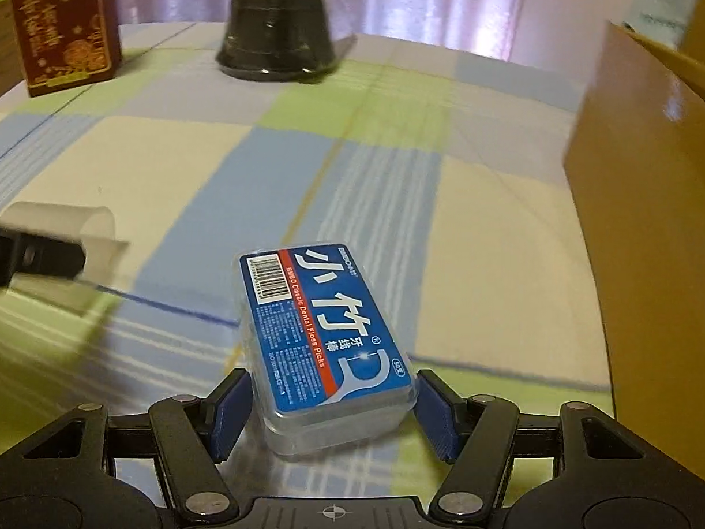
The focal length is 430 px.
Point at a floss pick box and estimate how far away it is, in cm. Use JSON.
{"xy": [326, 338], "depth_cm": 13.6}
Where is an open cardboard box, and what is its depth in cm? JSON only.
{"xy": [681, 200], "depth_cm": 13.8}
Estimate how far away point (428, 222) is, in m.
0.25
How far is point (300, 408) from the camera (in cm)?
11.9
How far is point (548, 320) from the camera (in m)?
0.20
